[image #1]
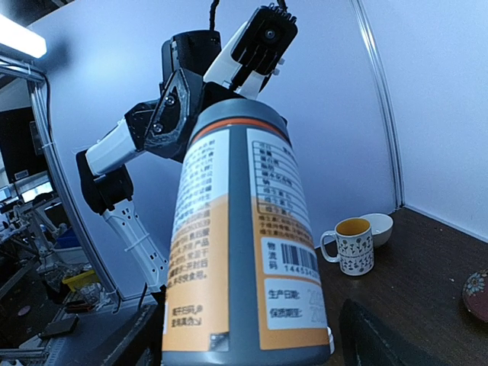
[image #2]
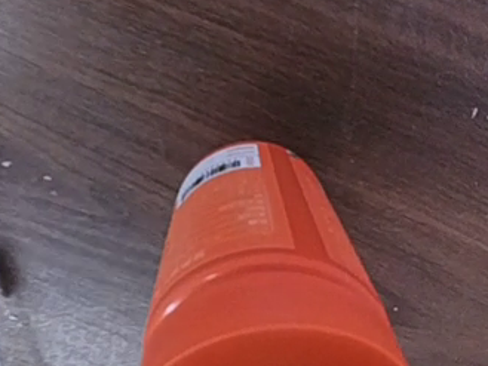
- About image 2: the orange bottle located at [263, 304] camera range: 8.1 cm
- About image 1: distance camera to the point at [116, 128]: 38.3 cm
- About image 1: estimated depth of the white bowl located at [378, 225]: 64.6 cm
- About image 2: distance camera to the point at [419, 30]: 22.8 cm
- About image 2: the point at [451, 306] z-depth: 24.1 cm
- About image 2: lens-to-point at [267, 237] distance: 10.5 cm
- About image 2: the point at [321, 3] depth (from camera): 22.4 cm
